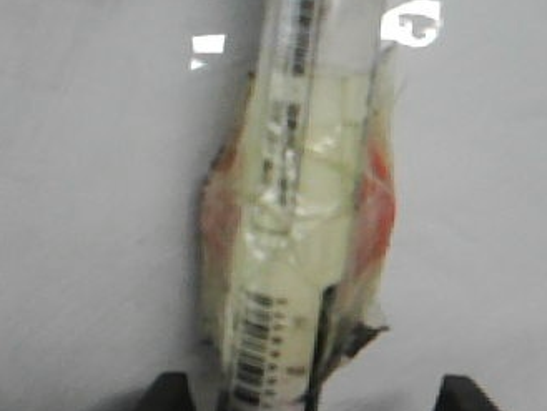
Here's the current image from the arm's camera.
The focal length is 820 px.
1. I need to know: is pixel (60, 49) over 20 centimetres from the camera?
No.
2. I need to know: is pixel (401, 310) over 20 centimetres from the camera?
No.
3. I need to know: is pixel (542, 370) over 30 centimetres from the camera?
No.
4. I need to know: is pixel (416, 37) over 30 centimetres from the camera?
No.
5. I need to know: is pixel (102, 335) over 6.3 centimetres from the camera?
Yes.
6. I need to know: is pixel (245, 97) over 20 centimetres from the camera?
No.
